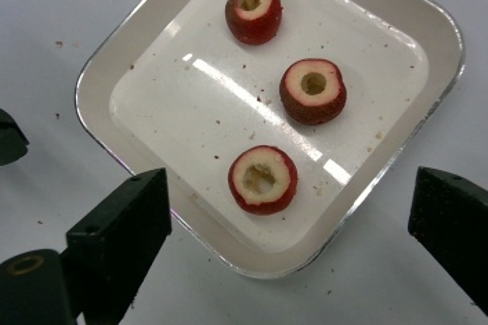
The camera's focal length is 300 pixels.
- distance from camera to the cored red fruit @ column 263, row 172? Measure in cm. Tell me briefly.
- About 13.1 centimetres from the camera.
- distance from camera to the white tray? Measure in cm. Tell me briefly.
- About 16.2 centimetres from the camera.
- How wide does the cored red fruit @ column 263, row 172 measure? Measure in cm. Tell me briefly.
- 2.9 centimetres or so.
